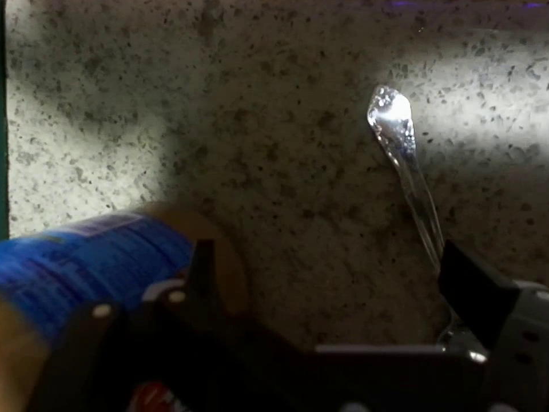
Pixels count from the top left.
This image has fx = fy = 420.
<question>What depth does the camera see the spot at pixel (x=196, y=44) at?
[A] 21.9 cm
[B] 45.6 cm</question>
<answer>[A]</answer>
<question>depth of the spot at pixel (x=437, y=30)
[A] 18.8 cm
[B] 11.0 cm</question>
<answer>[A]</answer>
<question>i need the depth for the spot at pixel (x=483, y=355)
[A] 19.7 cm
[B] 10.7 cm</question>
<answer>[A]</answer>
<question>What's the straight distance from the spot at pixel (x=317, y=312) over to the spot at pixel (x=437, y=30)?
[A] 6.9 cm
[B] 3.2 cm
[C] 14.8 cm
[D] 31.8 cm</question>
<answer>[C]</answer>
